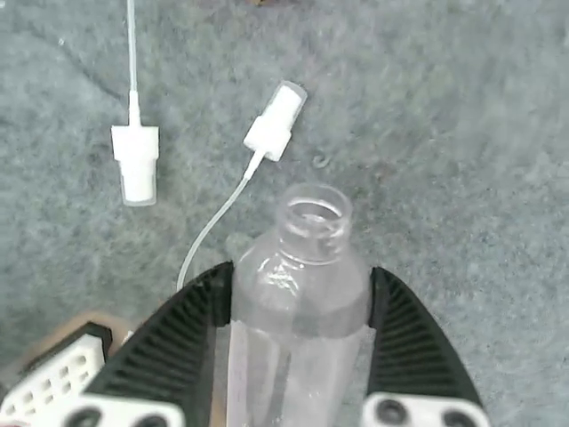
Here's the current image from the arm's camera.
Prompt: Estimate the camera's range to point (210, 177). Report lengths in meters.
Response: 0.234 meters

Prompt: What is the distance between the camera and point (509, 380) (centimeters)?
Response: 29.5 centimeters

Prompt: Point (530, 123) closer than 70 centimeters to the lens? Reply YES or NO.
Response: YES

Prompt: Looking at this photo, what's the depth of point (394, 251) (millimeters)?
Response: 265 millimeters

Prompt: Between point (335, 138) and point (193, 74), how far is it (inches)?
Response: 3.6 inches

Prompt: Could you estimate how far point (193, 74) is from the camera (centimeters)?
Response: 22.8 centimeters

